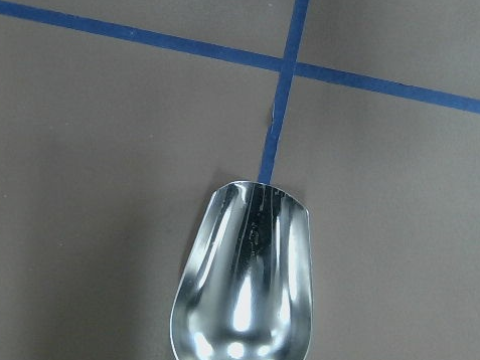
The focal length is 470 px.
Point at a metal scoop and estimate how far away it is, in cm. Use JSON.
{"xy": [241, 318], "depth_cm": 32.8}
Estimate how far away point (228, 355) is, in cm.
32.6
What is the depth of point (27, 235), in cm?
34.8
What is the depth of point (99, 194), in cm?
34.9
